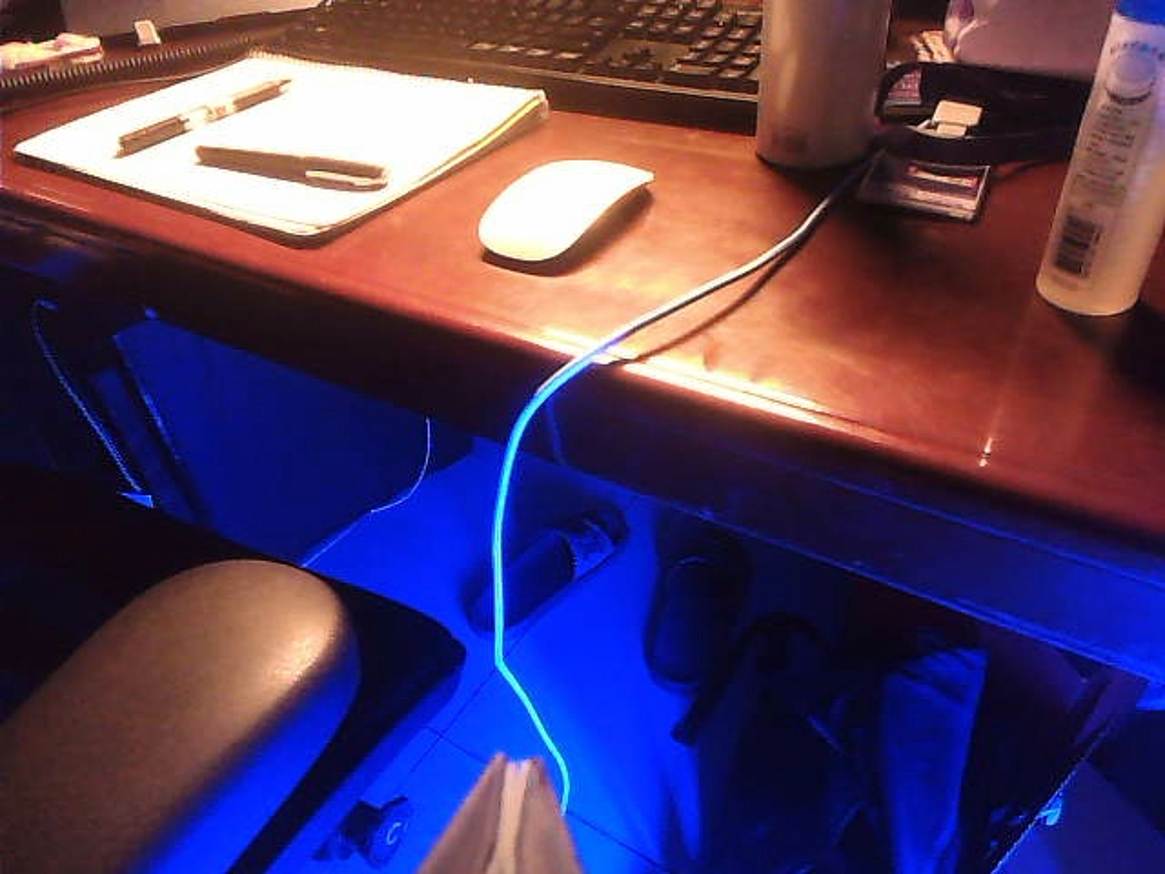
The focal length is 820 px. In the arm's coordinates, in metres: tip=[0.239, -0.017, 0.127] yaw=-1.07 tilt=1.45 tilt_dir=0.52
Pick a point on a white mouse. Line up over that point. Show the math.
White mouse: at (567, 204)
Going straight down, the gripper lands: below the image
Error right in the image ≈ -0.017 m
Error up in the image ≈ 0.354 m
Image right, in the arm's axes = (cos(yaw), sin(yaw)) = (cos(-1.07), sin(-1.07)) = (0.480, -0.877)
Image up, in the arm's axes = (-sin(yaw), cos(yaw)) = (0.877, 0.480)
Move = error right × image right + error up × image up = -0.017 × (0.480, -0.877) + 0.354 × (0.877, 0.480) = (0.302, 0.185) m
New position = tip + move = (0.239, -0.017) + (0.302, 0.185) = (0.541, 0.168) m
Distance to move = √(0.302² + 0.185²) = 0.354 m
Lined up to begin with (within 0.02 m)? 0.354 ≥ 0.02, so no
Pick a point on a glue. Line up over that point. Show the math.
Glue: at (1102, 173)
Going straight down, the gripper lands: below the image
Error right in the image ≈ 0.189 m
Error up in the image ≈ 0.252 m
Image right, in the arm's axes = (cos(yaw), sin(yaw)) = (cos(-1.07), sin(-1.07)) = (0.480, -0.877)
Image up, in the arm's axes = (-sin(yaw), cos(yaw)) = (0.877, 0.480)
Move = error right × image right + error up × image up = 0.189 × (0.480, -0.877) + 0.252 × (0.877, 0.480) = (0.312, -0.045) m
New position = tip + move = (0.239, -0.017) + (0.312, -0.045) = (0.551, -0.062) m
Distance to move = √(0.312² + (-0.045)²) = 0.315 m
Lined up to begin with (within 0.02 m)? 0.315 ≥ 0.02, so no
